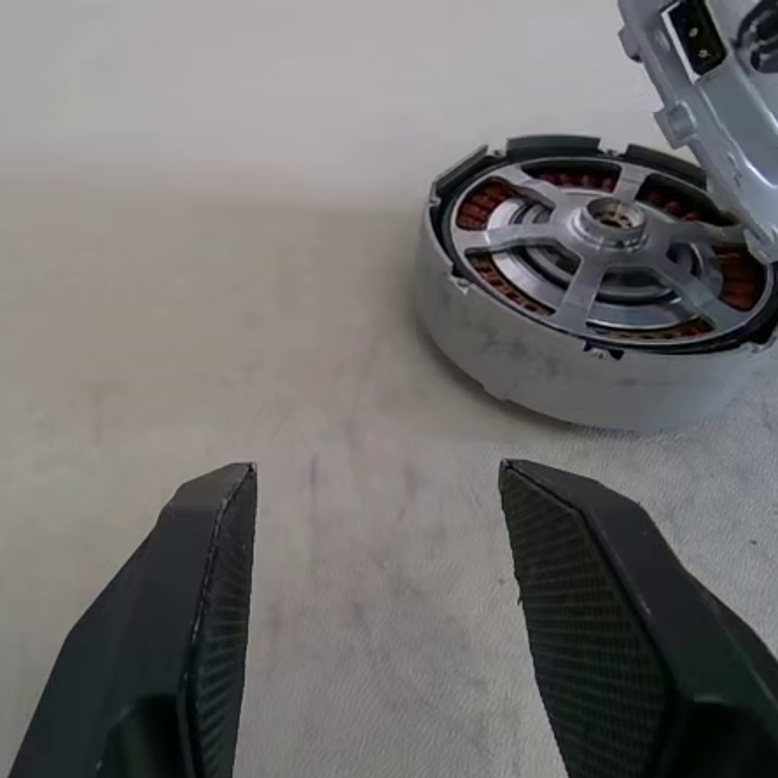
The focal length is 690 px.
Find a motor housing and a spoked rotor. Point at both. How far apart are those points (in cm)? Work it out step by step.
Motor housing: at (567, 375), depth: about 15.0 cm
Spoked rotor: at (597, 247), depth: about 16.1 cm
Difference across the image: about 3.3 cm
Depth difference = 16.1 - 15.0 = 1.1 cm
Distance = sqrt(difference across the image^2 + depth difference^2) = sqrt(3.3^2 + 1.1^2) = 3.5 cm
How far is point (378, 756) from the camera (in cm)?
11.8
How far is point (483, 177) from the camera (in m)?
0.183
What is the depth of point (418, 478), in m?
0.155
